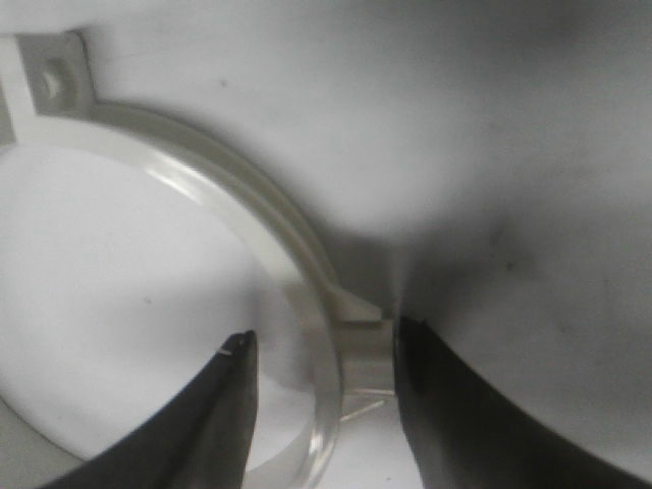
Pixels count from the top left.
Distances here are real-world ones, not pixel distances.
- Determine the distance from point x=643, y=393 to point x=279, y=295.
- 9.3 centimetres
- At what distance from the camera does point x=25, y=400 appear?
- 15.2 centimetres
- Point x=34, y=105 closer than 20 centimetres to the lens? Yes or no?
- yes
